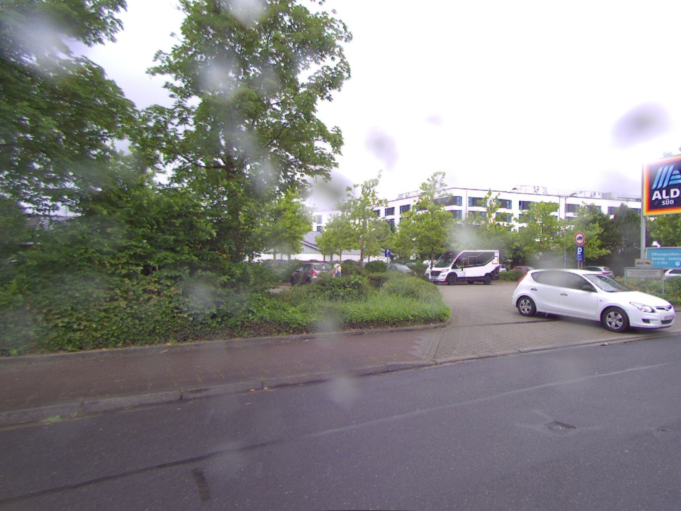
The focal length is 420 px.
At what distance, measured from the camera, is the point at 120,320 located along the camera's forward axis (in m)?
7.08

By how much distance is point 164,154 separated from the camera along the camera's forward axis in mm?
10651

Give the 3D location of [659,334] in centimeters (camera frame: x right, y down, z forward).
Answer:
(753, 178, 944)

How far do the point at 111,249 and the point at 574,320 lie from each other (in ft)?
36.2

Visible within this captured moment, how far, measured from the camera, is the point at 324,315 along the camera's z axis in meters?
8.82

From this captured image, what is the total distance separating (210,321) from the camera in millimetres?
7769

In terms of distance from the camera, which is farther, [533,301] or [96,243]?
[533,301]

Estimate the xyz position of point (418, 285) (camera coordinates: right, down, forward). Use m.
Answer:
(2.25, 0.82, 11.97)

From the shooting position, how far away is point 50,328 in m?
6.70

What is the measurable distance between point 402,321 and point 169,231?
17.4 ft

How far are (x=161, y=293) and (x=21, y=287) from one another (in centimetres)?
194

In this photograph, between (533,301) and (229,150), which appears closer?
(229,150)

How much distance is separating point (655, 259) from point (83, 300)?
21438 millimetres

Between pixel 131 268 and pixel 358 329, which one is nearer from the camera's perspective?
pixel 131 268

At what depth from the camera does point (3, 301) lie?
21.1 feet

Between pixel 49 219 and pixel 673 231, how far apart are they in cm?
3128

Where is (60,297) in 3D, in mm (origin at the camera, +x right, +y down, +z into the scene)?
(-4316, 632, 6762)

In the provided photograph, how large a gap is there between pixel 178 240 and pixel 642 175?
2023 cm

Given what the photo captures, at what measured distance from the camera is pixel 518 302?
41.8 ft

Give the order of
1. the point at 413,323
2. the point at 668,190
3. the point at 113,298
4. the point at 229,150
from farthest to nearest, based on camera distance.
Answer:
1. the point at 668,190
2. the point at 413,323
3. the point at 229,150
4. the point at 113,298

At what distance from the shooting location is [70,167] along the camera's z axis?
7.26 m

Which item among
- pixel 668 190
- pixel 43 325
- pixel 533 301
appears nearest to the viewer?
pixel 43 325

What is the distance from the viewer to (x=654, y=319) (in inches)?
387
